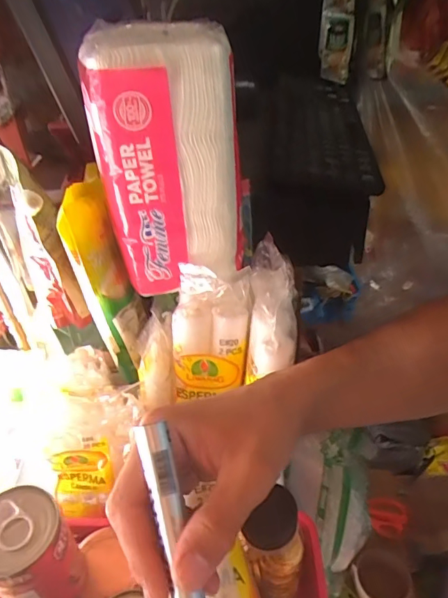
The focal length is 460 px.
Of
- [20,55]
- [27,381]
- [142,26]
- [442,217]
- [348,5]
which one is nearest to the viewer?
[142,26]

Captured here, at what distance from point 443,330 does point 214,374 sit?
0.19m

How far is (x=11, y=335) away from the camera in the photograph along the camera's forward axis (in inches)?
61.55

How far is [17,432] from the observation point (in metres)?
1.31

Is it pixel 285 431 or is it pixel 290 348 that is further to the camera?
pixel 290 348

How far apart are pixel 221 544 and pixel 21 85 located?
0.69m

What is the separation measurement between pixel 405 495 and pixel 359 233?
0.79 m

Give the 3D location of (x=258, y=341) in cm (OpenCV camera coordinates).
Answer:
(2.6, 3.2, 35.2)

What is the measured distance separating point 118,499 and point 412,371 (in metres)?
0.23

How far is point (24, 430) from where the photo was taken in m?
1.31

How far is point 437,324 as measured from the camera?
36.5 cm

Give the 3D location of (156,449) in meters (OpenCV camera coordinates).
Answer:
(-0.033, 0.072, 0.221)

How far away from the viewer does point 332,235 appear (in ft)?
1.77

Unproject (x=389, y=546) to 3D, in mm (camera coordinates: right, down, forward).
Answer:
(286, 427, 796)

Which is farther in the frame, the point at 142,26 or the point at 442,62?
the point at 442,62

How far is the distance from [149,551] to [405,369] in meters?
0.22

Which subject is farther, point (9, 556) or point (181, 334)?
point (181, 334)

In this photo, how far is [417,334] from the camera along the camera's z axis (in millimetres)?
354

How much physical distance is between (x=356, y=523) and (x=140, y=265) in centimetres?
31.7

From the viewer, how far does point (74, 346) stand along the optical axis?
1.600 ft

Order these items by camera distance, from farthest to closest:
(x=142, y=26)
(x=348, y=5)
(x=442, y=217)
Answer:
(x=442, y=217) > (x=348, y=5) > (x=142, y=26)

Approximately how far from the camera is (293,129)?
956 mm

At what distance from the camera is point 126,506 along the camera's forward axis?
0.723 ft
